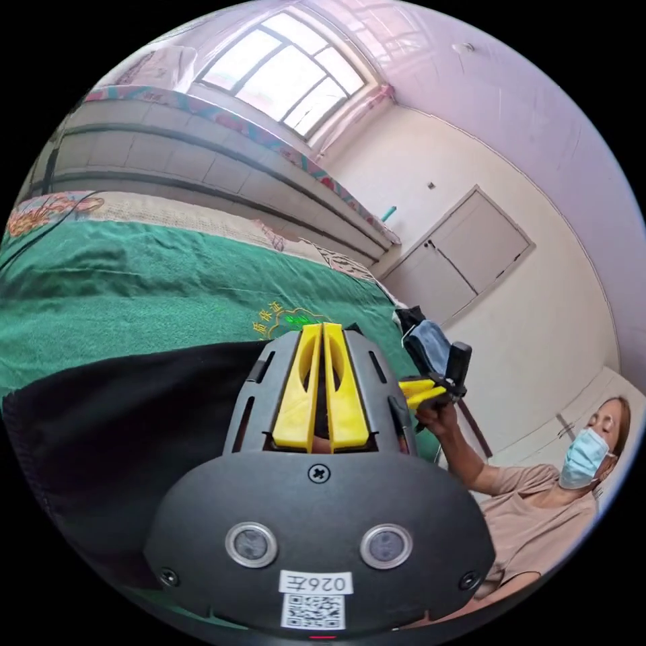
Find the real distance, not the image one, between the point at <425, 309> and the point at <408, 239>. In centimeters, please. 129.4 centimeters
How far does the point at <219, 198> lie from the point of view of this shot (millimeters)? 1105 millimeters
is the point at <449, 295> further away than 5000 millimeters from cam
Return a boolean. false
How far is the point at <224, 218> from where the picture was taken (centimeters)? 66.6 centimeters
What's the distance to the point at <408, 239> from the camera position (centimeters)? 299.9 centimeters
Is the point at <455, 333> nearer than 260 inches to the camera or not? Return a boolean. true
